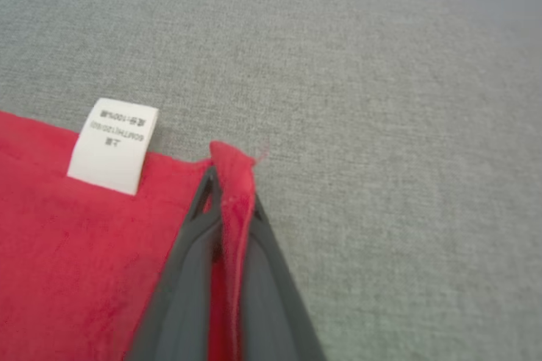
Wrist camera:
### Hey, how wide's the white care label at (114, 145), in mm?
It's about 24 millimetres across.

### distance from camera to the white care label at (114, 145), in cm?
About 10 centimetres.

